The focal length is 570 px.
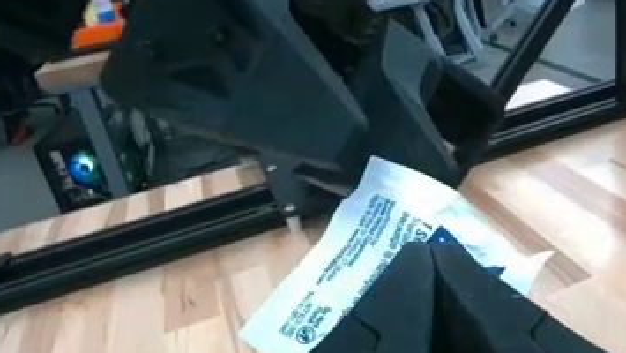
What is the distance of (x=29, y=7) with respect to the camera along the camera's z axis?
0.158m

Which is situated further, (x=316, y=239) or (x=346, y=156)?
(x=316, y=239)

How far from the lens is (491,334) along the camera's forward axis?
0.068 meters

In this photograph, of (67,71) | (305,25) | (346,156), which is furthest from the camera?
(67,71)

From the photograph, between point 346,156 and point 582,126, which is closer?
point 346,156

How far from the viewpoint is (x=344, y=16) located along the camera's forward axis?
0.194 metres

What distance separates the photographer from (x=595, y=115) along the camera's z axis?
60.1 cm

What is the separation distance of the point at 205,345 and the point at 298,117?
32.6 cm

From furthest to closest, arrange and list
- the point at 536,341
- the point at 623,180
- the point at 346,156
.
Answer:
the point at 623,180 > the point at 346,156 > the point at 536,341

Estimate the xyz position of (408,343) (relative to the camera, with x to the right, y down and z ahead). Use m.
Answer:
(0.011, 0.020, 0.067)

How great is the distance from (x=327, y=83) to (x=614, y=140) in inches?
20.90

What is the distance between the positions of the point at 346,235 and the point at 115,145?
1.771 metres

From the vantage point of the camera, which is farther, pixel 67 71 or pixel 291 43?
pixel 67 71

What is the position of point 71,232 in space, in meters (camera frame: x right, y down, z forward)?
(-0.261, 0.061, 0.658)

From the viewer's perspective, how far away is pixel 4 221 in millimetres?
2963

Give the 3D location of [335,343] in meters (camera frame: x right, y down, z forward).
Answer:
(0.003, 0.020, 0.067)

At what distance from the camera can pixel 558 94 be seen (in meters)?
0.661

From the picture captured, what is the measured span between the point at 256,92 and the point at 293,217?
0.406m

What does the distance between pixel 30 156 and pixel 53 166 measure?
178.1 cm

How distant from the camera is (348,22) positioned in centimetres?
19.5

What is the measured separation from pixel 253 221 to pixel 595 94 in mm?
424

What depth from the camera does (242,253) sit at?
537mm

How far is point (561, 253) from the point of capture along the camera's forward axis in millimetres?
424
